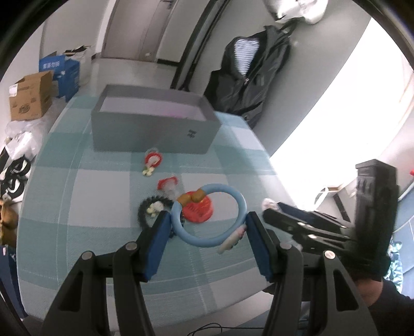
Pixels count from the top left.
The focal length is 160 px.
(1) Depth check: is the spot at <144, 69> in front of the spot at <313, 128> from the camera's point of view?
Solution: nope
(2) How far would I have to move to get from the spot at <279, 146> to the spot at <93, 112> in a straight line, in cm? Just the number.
Solution: 47.0
(3) how far away is the spot at <247, 179> from the camera in this shot
(in cm) Just the number.
Solution: 26.5
